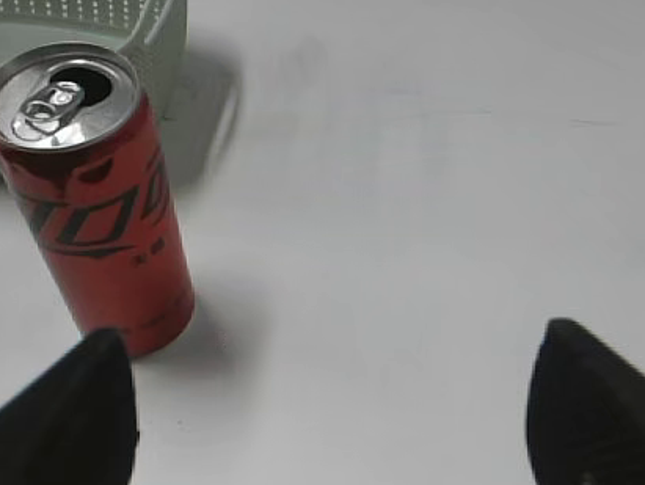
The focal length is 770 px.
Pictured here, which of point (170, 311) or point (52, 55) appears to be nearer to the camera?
point (52, 55)

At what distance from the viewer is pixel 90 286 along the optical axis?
30.9 cm

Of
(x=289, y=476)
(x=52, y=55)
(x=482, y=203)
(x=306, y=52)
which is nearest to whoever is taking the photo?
(x=52, y=55)

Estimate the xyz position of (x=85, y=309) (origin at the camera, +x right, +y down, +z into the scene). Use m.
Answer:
(-0.099, 0.028, 0.327)

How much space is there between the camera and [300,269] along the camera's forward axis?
38.8 centimetres

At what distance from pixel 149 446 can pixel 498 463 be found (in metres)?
0.148

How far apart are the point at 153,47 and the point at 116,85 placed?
121 mm

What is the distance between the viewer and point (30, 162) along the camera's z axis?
0.827 feet

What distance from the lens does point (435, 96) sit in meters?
0.467

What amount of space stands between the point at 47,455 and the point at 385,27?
18.00 inches

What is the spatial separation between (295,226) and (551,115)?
173 millimetres

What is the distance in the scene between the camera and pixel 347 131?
1.470ft

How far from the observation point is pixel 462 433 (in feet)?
1.099

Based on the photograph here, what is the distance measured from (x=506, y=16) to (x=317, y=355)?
28.6 cm

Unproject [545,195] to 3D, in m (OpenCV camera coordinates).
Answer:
(0.122, -0.026, 0.418)

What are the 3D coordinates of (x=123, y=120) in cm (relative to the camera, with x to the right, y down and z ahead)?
(-6.6, -4.1, 25.6)

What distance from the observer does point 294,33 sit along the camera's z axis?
0.504m

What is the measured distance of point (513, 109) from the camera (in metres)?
0.460

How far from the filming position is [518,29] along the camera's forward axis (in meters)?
0.506

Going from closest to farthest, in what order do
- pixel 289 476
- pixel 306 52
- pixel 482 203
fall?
1. pixel 289 476
2. pixel 482 203
3. pixel 306 52

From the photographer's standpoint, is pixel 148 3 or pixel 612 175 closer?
pixel 148 3

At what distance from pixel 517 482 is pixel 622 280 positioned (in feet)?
0.404

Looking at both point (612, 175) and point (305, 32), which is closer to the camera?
point (612, 175)
